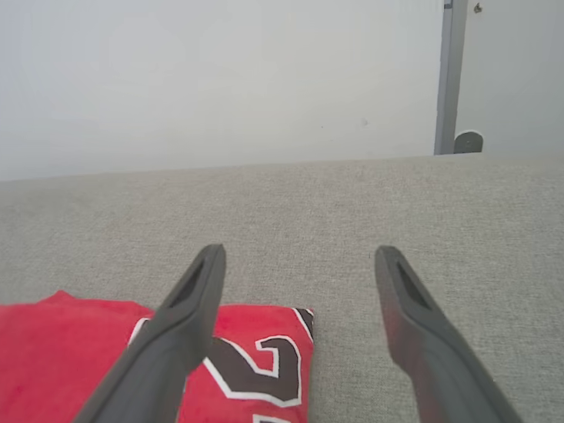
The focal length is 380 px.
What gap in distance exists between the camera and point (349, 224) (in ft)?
0.997

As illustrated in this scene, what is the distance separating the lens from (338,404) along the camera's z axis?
0.199 metres

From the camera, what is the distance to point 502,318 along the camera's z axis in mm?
218

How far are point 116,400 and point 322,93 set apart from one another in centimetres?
52.1

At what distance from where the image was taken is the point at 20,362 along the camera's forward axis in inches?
7.32

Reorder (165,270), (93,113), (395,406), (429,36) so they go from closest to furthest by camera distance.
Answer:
(395,406) → (165,270) → (429,36) → (93,113)

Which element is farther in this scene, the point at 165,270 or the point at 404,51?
the point at 404,51

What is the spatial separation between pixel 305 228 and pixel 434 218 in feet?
0.333

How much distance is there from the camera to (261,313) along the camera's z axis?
218 mm

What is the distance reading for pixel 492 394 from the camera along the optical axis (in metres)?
0.064

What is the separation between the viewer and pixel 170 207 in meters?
0.367

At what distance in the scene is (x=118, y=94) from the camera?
1.954ft

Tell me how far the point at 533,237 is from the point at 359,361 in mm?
157

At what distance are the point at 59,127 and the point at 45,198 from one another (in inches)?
10.78

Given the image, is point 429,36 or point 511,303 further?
point 429,36

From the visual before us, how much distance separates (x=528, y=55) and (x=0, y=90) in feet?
2.715

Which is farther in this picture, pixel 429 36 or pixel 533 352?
pixel 429 36

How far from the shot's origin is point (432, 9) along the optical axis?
443 millimetres

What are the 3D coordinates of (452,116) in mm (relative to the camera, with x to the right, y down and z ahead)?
(249, -139, 542)

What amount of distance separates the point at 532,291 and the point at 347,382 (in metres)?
0.127

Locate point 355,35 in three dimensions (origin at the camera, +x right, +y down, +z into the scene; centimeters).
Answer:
(9.6, -22.9, 47.9)

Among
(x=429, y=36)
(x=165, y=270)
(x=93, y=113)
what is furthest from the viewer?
(x=93, y=113)

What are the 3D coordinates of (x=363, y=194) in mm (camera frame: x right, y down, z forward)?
(72, -16, 336)
